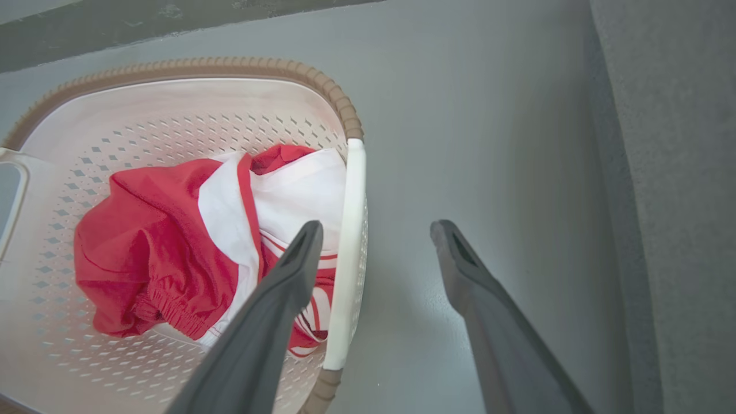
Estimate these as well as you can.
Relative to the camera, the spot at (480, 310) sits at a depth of 7.2 cm.
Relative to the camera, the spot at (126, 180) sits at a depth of 24.7 cm.
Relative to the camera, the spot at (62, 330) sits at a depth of 22.5 cm.
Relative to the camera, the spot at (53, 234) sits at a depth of 23.5 cm.
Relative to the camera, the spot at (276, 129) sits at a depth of 24.1 cm.
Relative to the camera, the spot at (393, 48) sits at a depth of 52.5 cm.
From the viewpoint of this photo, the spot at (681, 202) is 14.1 cm away.
